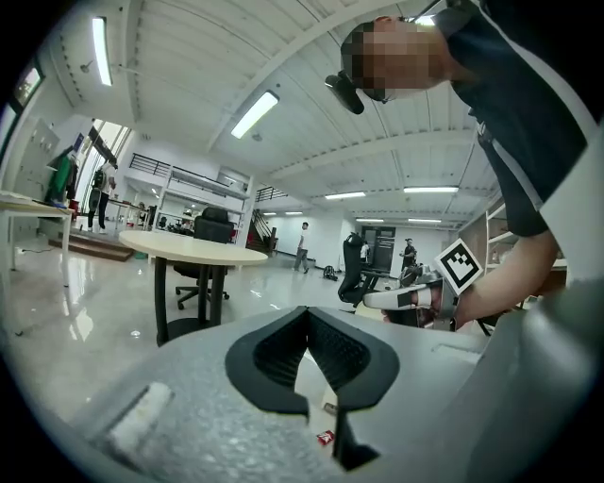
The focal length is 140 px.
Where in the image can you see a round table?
(190, 250)

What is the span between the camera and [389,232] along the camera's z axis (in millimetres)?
5273

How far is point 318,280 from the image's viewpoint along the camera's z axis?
12.646 feet

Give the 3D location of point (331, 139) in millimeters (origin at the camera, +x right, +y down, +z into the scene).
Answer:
(502, -1838, 2303)

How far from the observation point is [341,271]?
19.035ft

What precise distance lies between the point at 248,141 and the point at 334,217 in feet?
12.752

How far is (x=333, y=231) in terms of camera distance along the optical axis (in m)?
5.408

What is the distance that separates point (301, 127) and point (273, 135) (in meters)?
0.629

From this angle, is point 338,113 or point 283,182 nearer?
point 338,113

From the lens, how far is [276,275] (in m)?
3.523

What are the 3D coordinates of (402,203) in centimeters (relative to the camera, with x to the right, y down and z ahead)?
(334.7, -120.3, 425.3)

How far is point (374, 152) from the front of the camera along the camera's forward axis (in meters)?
2.087

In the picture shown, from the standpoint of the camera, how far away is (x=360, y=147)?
7.326 ft

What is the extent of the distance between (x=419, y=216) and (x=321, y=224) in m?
3.859

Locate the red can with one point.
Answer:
(323, 439)

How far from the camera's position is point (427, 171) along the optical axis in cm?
235.9

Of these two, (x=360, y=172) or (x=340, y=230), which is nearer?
(x=360, y=172)

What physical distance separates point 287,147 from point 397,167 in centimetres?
242.6

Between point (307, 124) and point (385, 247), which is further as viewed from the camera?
point (385, 247)
